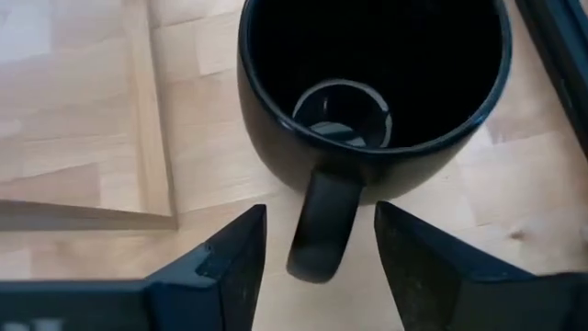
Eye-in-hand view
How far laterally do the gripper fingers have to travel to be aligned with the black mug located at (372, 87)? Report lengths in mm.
right by 32
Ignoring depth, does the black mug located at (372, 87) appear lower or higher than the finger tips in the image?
higher
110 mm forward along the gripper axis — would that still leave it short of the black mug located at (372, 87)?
no
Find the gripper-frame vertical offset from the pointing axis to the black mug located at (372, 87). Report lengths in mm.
up by 39
